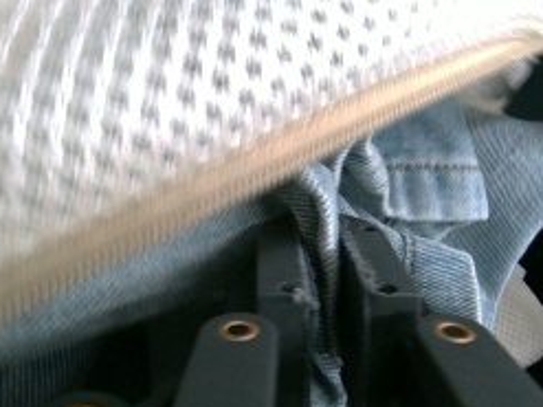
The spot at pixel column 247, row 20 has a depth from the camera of 10 cm.
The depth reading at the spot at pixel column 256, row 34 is 10 cm.
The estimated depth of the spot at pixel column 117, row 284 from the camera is 9 cm.
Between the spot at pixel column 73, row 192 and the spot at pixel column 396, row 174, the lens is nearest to the spot at pixel column 73, row 192.
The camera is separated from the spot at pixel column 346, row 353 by 9 cm.
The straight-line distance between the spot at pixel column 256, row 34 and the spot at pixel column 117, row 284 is 6 cm.
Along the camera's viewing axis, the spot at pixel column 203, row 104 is 9 cm out.
